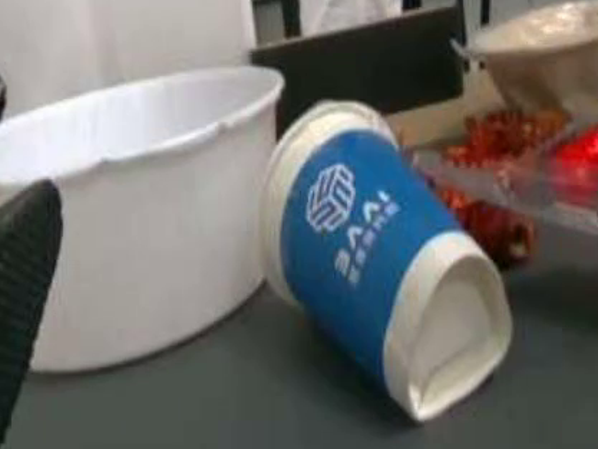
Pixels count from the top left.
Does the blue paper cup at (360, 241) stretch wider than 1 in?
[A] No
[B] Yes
[B] Yes
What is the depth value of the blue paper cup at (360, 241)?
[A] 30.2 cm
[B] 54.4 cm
[A] 30.2 cm
